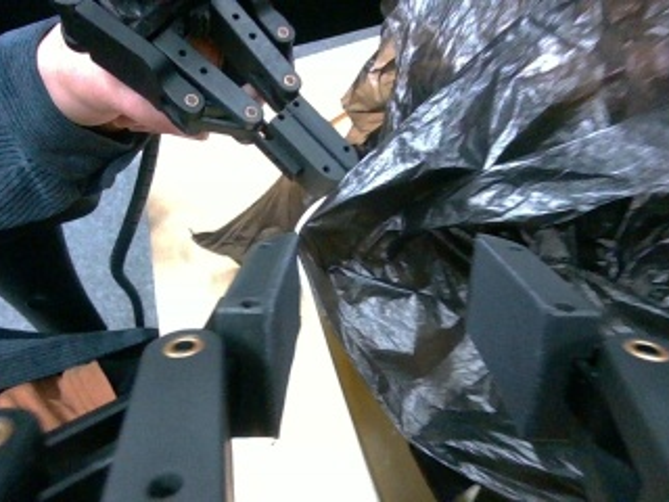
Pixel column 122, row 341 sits 42.0cm from the camera.
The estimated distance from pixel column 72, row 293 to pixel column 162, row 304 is 18.4cm.
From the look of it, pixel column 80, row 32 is 17.1cm from the camera.
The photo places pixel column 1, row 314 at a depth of 112.3cm.
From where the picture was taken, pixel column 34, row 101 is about 24.4cm away.
